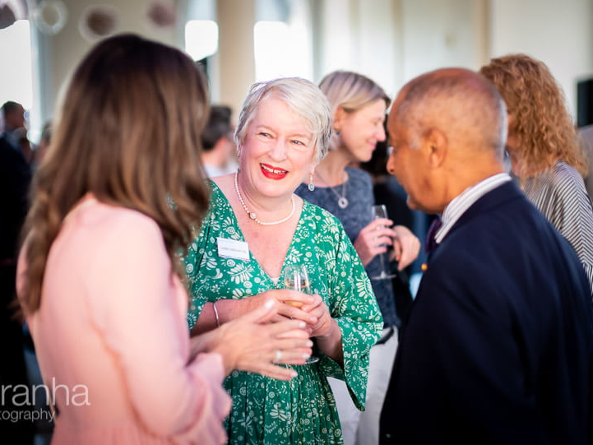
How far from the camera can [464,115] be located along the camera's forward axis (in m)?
1.37

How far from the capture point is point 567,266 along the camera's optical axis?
1.35 metres

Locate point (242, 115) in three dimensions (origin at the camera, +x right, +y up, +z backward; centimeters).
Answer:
(-18, 35, -195)

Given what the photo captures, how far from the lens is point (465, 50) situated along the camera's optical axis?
9.66 m

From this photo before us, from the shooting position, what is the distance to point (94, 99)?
1047 millimetres

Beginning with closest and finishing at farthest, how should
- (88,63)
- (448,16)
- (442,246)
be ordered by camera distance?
(88,63), (442,246), (448,16)

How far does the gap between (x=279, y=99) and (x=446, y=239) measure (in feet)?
2.55

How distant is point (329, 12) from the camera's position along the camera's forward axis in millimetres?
10030

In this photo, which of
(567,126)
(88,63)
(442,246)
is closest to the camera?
(88,63)

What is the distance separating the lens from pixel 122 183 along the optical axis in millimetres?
1051

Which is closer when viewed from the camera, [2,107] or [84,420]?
[84,420]

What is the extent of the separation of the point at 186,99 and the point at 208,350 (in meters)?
0.52

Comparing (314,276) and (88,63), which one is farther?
(314,276)

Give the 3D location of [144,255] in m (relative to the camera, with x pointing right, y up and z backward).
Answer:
(-0.26, -0.06, -1.02)

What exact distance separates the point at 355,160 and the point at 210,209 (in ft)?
3.81

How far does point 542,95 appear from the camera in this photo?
2.34 metres

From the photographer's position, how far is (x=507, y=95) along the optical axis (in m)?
2.37

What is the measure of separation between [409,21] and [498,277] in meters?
9.38

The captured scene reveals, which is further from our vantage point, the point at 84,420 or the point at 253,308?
the point at 253,308

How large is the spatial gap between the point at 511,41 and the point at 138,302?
9.25m

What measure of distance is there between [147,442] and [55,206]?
0.47 meters

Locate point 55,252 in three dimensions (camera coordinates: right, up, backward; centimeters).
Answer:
(-43, -5, -105)

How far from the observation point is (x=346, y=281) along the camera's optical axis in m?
1.97
